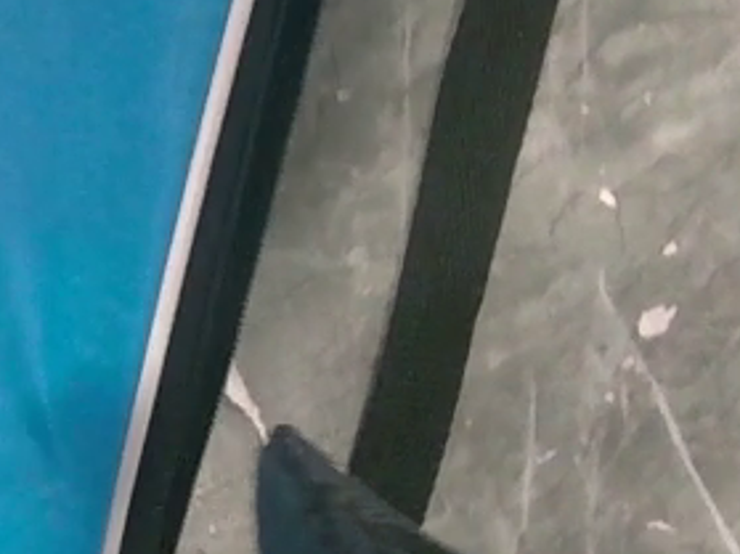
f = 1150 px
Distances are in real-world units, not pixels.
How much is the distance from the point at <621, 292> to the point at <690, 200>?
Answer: 2.3 cm
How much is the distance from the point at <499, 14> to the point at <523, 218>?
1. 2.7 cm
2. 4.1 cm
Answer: 2
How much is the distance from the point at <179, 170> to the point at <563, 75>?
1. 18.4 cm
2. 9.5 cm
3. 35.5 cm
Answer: 2
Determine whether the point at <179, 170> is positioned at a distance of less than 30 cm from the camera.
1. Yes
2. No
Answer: 1
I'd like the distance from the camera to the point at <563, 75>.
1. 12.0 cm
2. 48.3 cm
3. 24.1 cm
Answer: 3
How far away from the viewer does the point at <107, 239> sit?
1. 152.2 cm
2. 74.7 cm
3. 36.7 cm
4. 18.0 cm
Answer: 4
